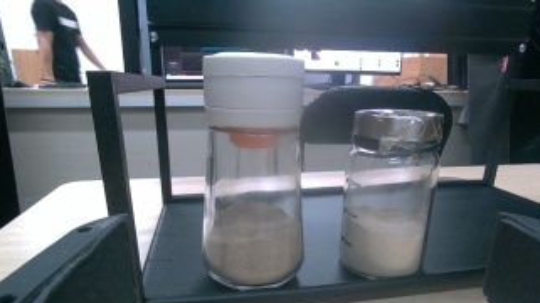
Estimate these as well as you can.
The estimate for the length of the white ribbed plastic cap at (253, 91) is 5.9 cm.
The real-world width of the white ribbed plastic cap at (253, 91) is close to 4.2 cm.
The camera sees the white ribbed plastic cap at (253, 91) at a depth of 21.2 cm.
